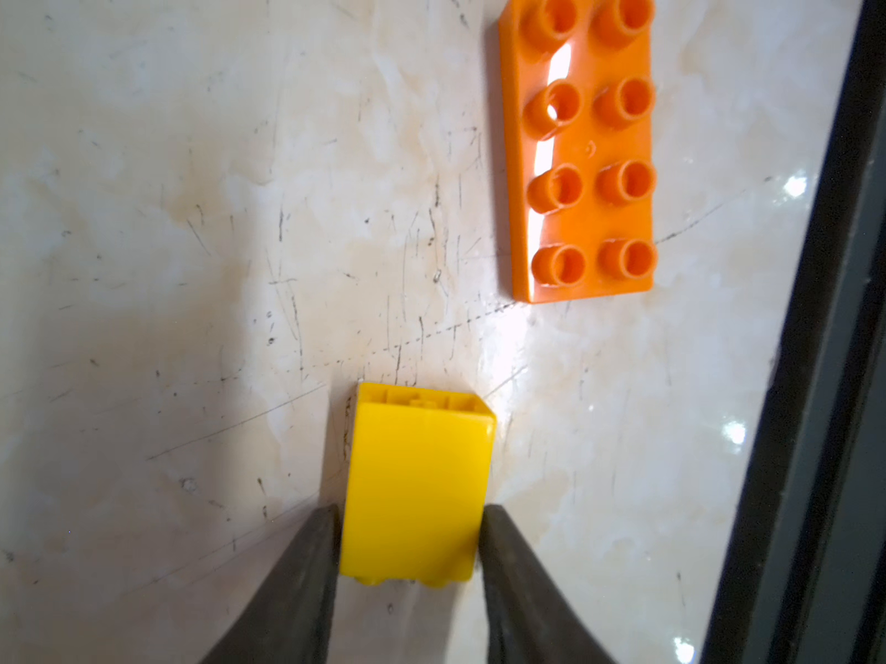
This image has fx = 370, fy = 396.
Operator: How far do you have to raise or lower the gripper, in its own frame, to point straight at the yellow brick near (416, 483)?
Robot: 2.1cm up
